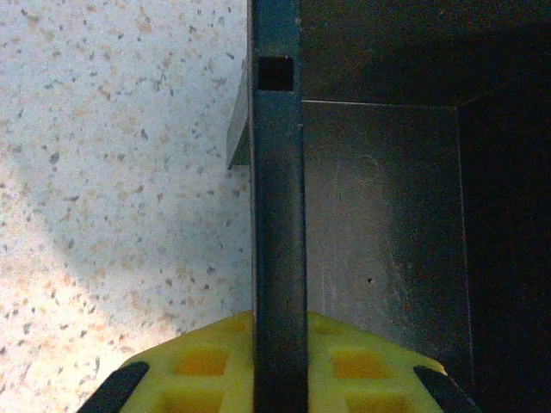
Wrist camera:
[request] How far away from the viewer does the surface at [131, 131] sit? No need to be exact. Use a full sentence.
[reply] By my estimate, the surface at [131, 131] is 5 inches from the camera.
[request] Hey, which is nearer the camera, the surface at [10, 170] or the surface at [393, 305]? Use a full sentence.
[reply] Looking at the surface at [10, 170] and the surface at [393, 305], the camera sits closer to the surface at [10, 170].
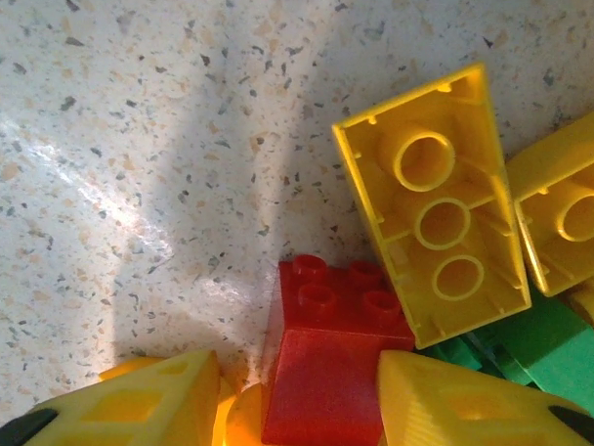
[request] How far away from the viewer does the surface at [187, 39] sit? No need to be exact. Use a full sentence.
[reply] By my estimate, the surface at [187, 39] is 4 inches from the camera.
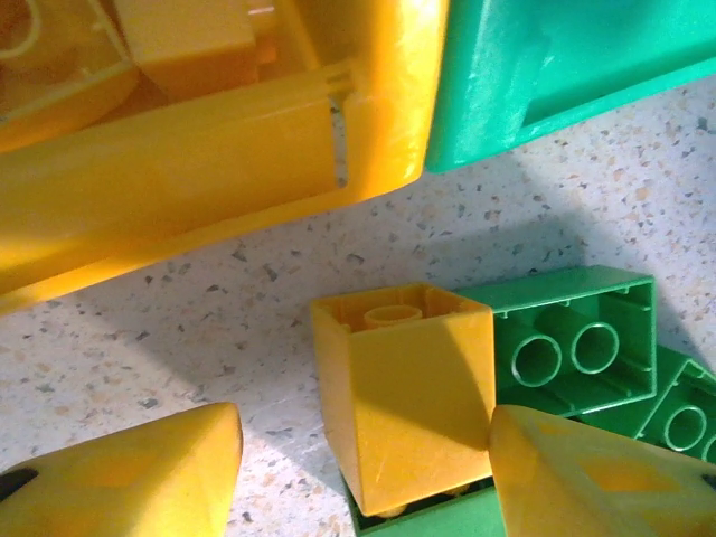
[request] How far away from the viewer does the surface at [518, 262] sit? No need to be exact. Use a full sentence.
[reply] By my estimate, the surface at [518, 262] is 5 inches from the camera.
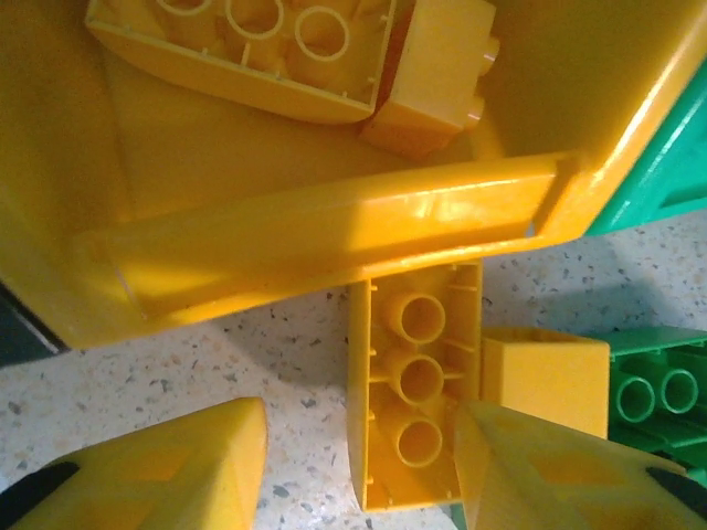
[request] How far away from the viewer does the surface at [433, 357] sit? No need to be exact. Use a full sentence.
[reply] By my estimate, the surface at [433, 357] is 5 inches from the camera.
